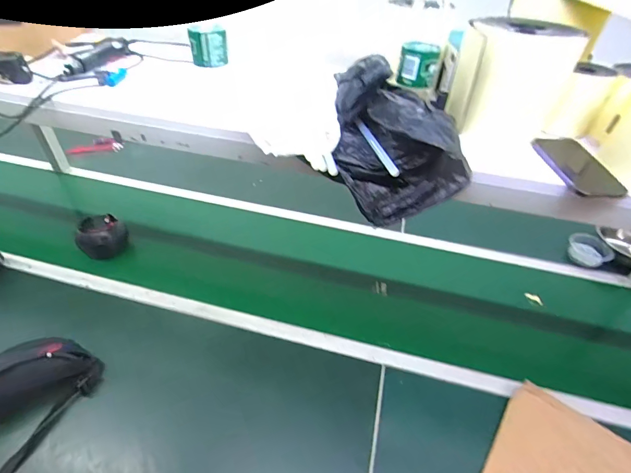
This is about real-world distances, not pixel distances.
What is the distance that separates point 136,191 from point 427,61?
109.7 cm

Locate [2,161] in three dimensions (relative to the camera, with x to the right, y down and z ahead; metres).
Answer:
(-1.252, -0.299, 1.404)

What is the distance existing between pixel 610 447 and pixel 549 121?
62.3 cm

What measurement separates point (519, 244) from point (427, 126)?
3.563 feet

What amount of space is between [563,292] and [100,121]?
1.349m

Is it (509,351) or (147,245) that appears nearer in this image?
(147,245)

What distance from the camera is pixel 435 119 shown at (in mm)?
484

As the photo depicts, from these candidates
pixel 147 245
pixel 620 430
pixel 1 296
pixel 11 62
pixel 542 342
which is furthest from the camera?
pixel 542 342

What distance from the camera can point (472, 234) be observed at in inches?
61.08

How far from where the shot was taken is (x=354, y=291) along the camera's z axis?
1.135 m

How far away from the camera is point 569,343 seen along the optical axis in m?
1.170

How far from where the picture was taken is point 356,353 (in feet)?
2.719

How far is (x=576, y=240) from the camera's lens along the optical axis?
1066 mm

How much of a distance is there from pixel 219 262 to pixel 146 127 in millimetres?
685

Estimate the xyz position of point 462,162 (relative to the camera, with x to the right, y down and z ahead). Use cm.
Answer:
(19.8, -9.9, 47.3)

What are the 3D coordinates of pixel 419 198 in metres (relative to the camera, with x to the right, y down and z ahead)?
(0.147, -0.054, 0.497)

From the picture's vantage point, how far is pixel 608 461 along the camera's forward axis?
2.177 feet

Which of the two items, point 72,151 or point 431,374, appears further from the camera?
point 72,151

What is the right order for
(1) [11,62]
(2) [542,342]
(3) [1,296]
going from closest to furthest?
(1) [11,62] < (3) [1,296] < (2) [542,342]

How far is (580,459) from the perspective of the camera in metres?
0.667

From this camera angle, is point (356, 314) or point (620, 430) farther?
point (356, 314)

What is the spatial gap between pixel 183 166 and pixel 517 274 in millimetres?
1280

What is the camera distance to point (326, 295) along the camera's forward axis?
1.198 metres
